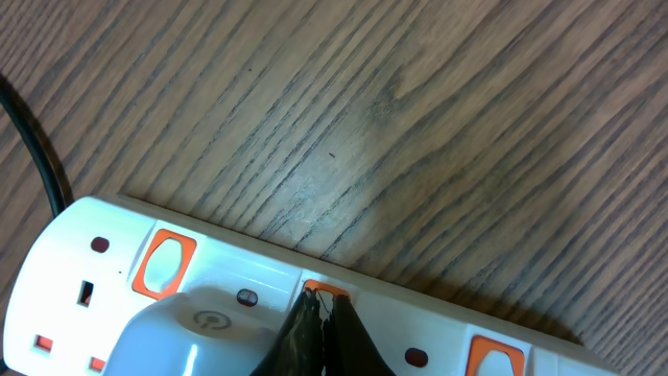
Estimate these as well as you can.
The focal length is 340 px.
I want to know how far point (356, 29) is from point (635, 29). Give it in cm.
About 9.6 centimeters.
Relative to the camera, is point (116, 156) nearer than point (599, 265)? Yes or no?
No.
How far apart are point (397, 145) and point (527, 241) in real space, point to point? Give it in cm.
About 5.8 centimeters.
How far into the scene is point (397, 145), counting from the camera? Give it in cm.
About 12.7 centimeters.
Along the viewing direction, how far away is point (527, 241)? Give it in cm.
About 12.1 centimeters.
What is the depth value of point (102, 178)? Give it in cm.
About 14.3 centimeters.
Could you work out the distance between point (116, 156) and point (599, 265)? Give it in cm.
About 19.1 centimeters.
